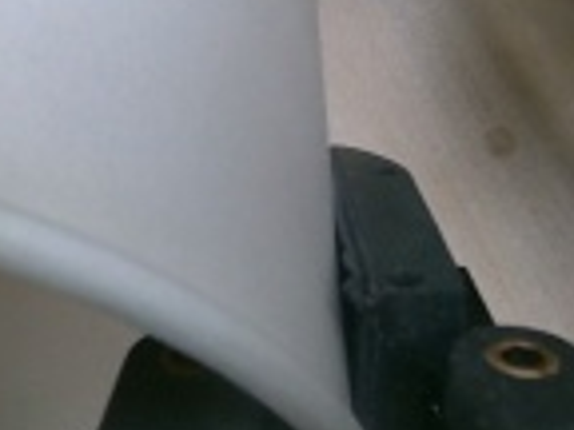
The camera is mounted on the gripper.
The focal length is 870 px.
range to point 364,252 = 3.3 inches
range to point 528,81 = 7.1 inches
range to point 436,340 = 3.1 inches
range to point 37,236 = 2.1 inches
range to point 412,105 = 7.1 inches
